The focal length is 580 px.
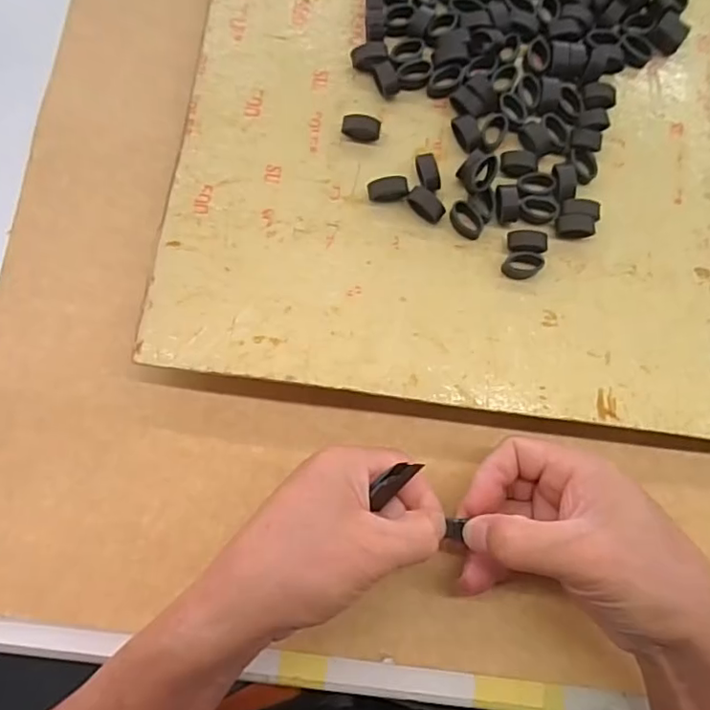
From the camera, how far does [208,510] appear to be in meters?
0.313

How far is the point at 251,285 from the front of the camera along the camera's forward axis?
0.314m

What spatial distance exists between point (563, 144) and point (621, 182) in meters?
0.042

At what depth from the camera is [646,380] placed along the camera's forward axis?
1.035 ft

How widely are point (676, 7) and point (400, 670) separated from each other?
0.418 metres

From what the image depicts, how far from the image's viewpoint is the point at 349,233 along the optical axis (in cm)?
32.7

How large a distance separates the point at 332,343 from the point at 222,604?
136mm

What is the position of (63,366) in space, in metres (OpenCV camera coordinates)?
(-0.162, 0.006, 0.322)

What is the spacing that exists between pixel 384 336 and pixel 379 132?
0.402 ft

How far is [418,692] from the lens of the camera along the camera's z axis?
0.986 ft

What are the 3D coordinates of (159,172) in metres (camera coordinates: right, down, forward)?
(-0.117, -0.109, 0.347)

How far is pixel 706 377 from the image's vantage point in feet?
1.049

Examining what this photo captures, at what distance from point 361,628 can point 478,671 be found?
6.6cm

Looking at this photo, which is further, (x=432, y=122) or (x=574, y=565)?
(x=432, y=122)

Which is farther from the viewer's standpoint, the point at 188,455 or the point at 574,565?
the point at 188,455

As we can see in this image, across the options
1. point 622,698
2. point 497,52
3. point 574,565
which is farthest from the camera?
point 497,52

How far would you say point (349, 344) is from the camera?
1.011ft

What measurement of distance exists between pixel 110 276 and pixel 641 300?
0.304 meters

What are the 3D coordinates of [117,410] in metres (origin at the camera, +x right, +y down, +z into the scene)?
(-0.131, 0.031, 0.320)

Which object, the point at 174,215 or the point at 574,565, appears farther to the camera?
the point at 174,215

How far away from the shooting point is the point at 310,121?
1.114 feet

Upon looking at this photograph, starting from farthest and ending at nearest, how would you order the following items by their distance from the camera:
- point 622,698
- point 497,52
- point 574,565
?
point 497,52 > point 622,698 > point 574,565

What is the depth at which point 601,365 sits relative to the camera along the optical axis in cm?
31.6
